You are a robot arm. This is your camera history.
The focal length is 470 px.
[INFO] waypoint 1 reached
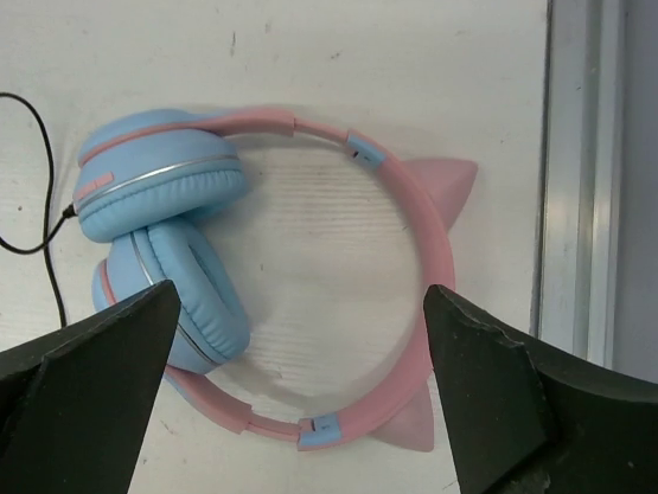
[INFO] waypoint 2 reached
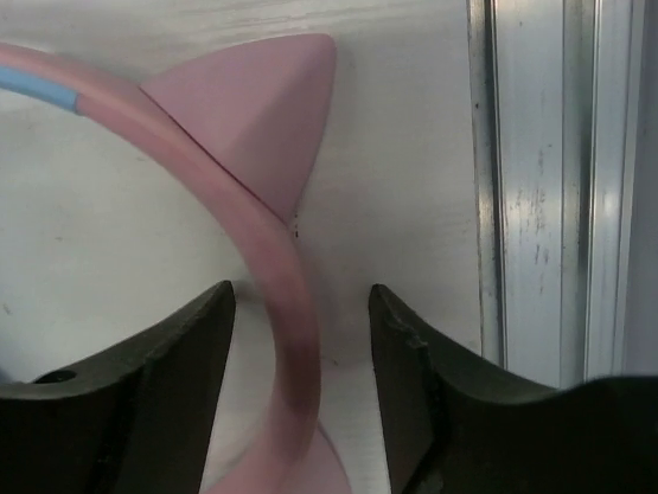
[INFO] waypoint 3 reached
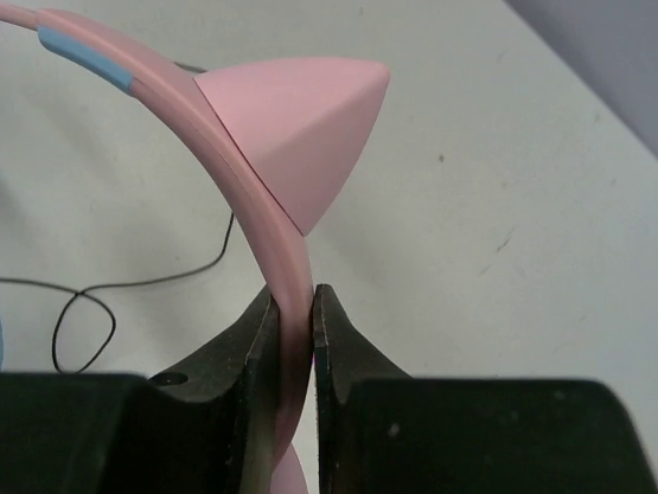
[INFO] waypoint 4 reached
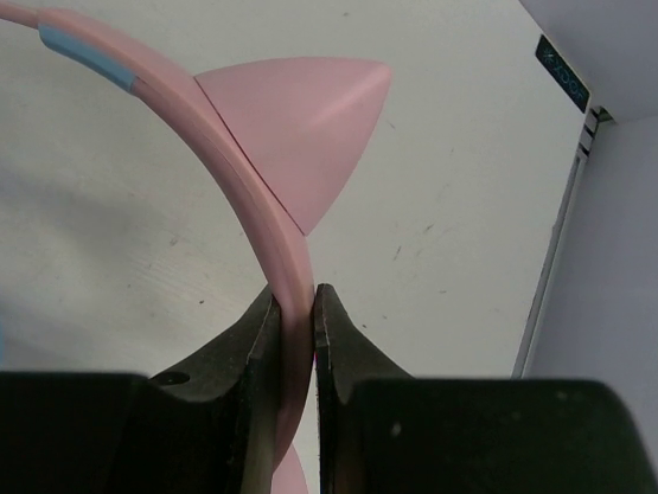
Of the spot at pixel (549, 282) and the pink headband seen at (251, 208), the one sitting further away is the spot at pixel (549, 282).
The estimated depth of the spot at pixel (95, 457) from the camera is 3.2 centimeters.
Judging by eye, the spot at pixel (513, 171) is 48.4 centimeters from the camera.
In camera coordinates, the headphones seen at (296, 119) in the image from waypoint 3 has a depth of 11.0 centimeters.
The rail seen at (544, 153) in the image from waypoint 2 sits 13.6 centimeters from the camera.
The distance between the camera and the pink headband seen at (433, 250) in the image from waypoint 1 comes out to 26.2 centimeters.
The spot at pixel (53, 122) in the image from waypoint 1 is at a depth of 29.4 centimeters.
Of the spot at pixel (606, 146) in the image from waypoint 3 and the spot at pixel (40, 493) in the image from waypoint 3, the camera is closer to the spot at pixel (40, 493) in the image from waypoint 3.
